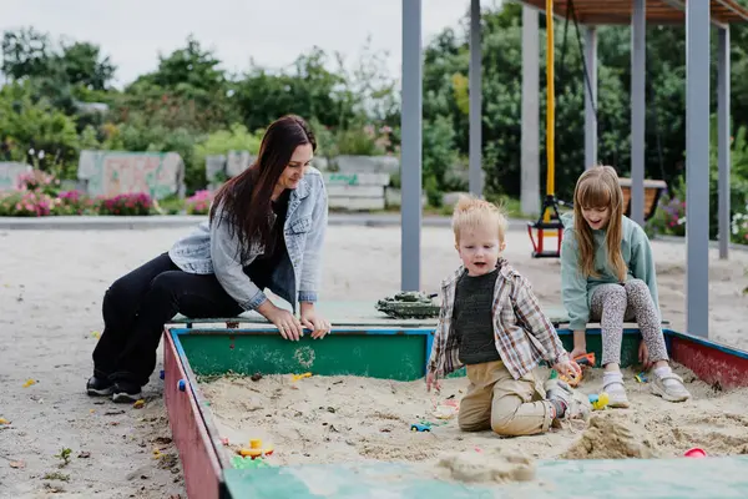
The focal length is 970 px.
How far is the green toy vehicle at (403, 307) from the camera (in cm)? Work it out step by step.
Edges: (375, 305), (439, 305)
Real span ≈ 27.0 cm
Span in the image = 439 - 375 = 64 px
Distance = focal length · real span / span in the image = 970 · 27.0 / 64 = 409.2 cm
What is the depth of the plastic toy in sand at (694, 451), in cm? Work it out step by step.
Edges: (684, 452), (706, 452)
Real span ≈ 5.8 cm
Span in the image = 706 - 684 = 22 px
Distance = focal length · real span / span in the image = 970 · 5.8 / 22 = 255.7 cm
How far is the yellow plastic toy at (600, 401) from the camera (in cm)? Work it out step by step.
Edges: (588, 400), (608, 400)
Real span ≈ 6.8 cm
Span in the image = 608 - 588 = 20 px
Distance = focal length · real span / span in the image = 970 · 6.8 / 20 = 329.8 cm
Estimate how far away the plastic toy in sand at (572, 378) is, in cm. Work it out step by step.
Edges: (593, 352), (567, 384)
Real span ≈ 15.4 cm
Span in the image = √((593 - 567)² + (384 - 352)²) = 41 px
Distance = focal length · real span / span in the image = 970 · 15.4 / 41 = 364.3 cm
